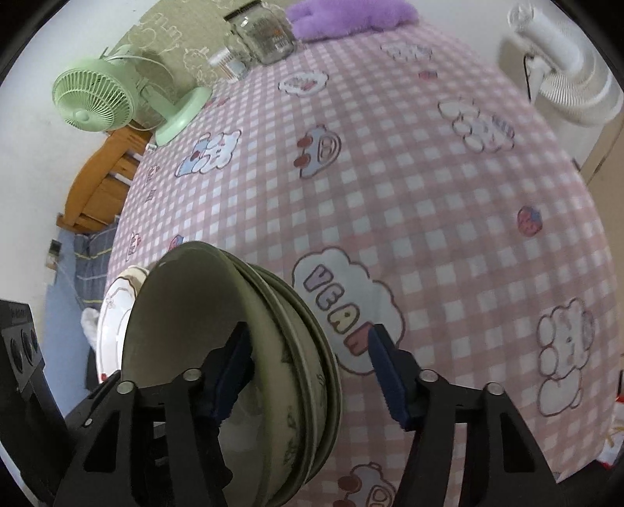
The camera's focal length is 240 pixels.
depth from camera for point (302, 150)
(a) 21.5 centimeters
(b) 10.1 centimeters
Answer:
a
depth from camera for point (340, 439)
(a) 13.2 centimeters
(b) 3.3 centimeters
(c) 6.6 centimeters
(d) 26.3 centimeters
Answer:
a
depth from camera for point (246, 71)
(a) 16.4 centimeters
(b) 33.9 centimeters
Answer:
b
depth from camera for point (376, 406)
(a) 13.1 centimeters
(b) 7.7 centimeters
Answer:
a
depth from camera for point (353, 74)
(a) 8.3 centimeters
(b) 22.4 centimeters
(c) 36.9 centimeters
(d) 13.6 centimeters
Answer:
b
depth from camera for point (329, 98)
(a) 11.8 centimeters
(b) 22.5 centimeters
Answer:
b
